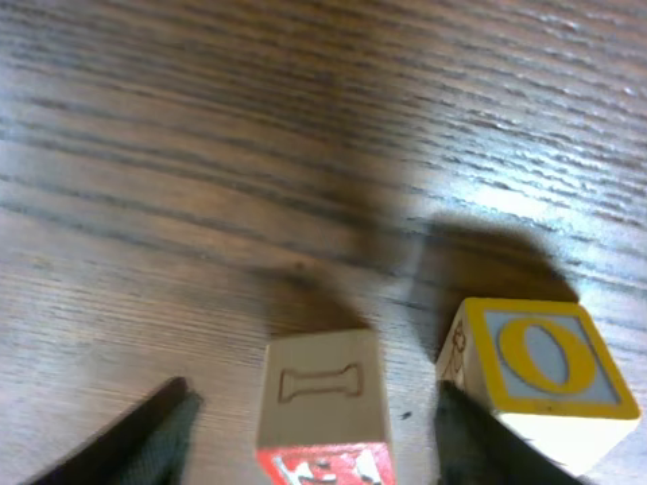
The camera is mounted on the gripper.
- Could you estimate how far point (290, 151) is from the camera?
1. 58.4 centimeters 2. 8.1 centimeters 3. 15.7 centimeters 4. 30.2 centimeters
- 2
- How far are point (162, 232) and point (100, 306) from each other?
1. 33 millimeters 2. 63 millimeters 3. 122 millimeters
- 1
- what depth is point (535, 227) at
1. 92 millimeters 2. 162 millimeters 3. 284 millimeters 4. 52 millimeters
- 1
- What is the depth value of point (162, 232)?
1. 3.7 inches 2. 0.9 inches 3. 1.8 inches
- 1
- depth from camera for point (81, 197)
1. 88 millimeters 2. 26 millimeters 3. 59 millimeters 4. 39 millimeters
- 1
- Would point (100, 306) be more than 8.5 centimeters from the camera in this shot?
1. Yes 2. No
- 1
